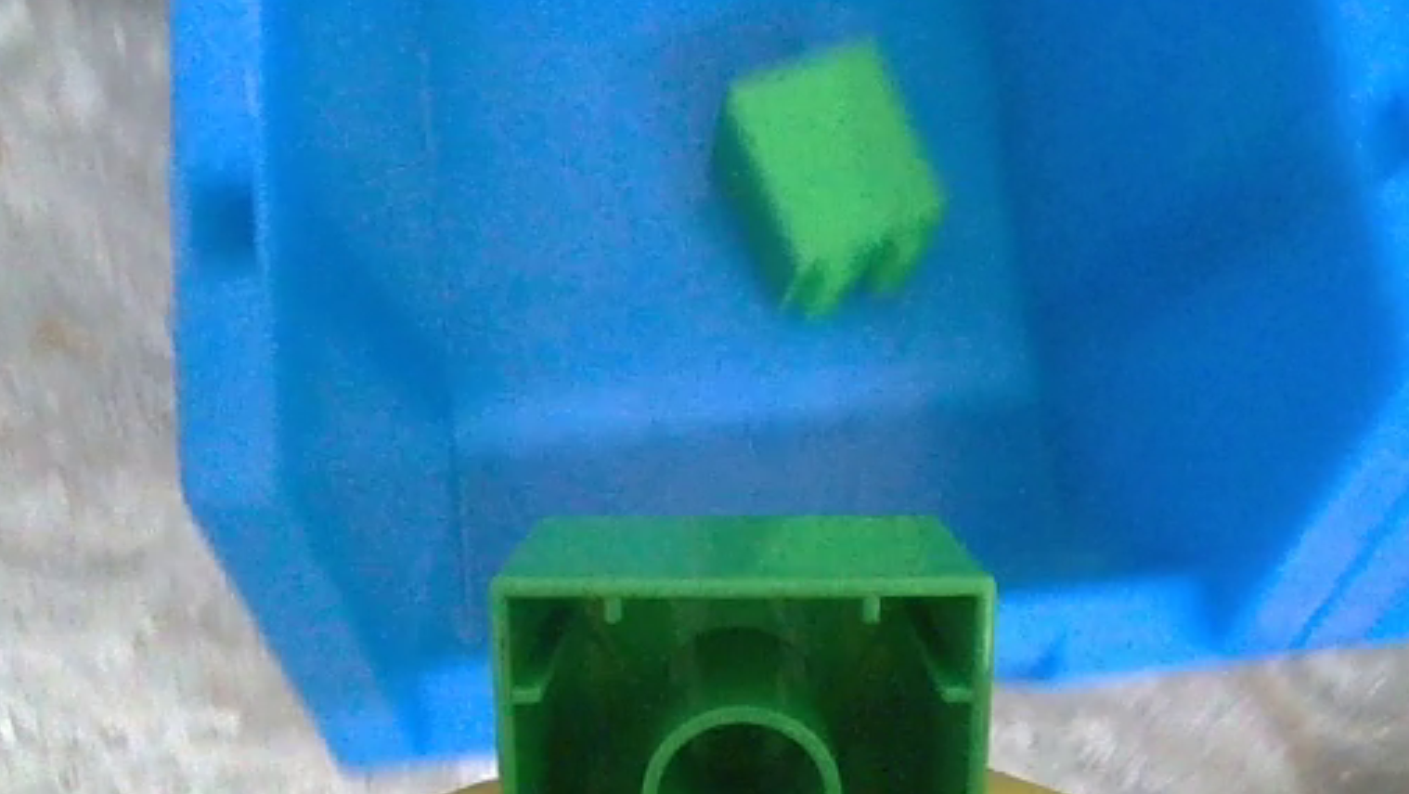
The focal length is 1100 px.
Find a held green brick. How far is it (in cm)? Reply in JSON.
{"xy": [742, 706], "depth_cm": 7.1}
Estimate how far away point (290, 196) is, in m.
0.132
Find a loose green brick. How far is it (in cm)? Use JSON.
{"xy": [825, 176], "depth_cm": 21.0}
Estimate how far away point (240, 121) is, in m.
0.124
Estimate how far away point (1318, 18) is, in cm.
13.8
